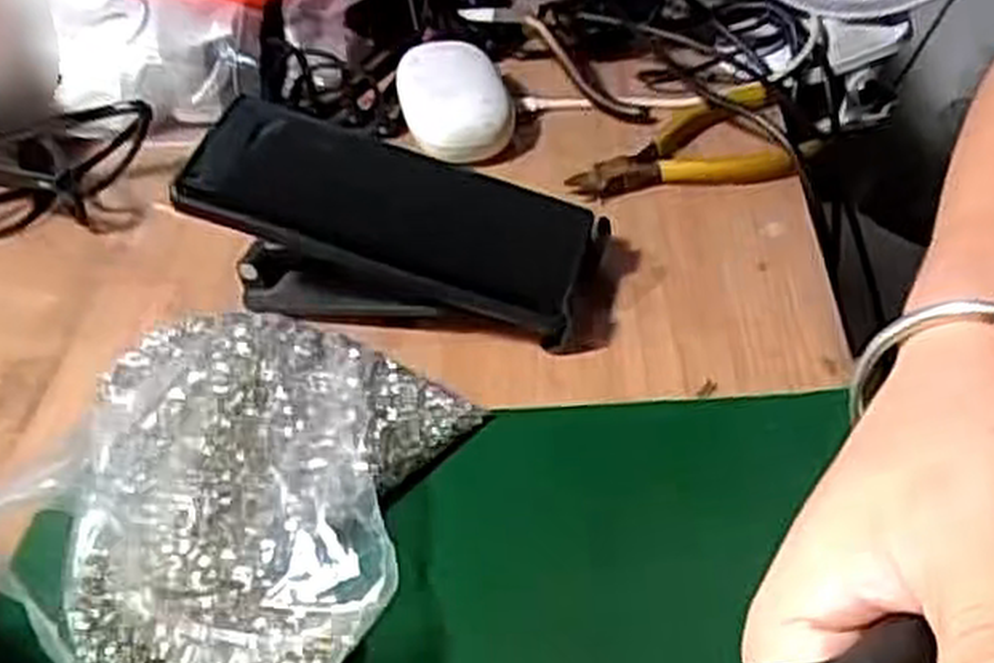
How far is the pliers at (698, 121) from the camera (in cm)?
53.6
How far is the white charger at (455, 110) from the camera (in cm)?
56.7
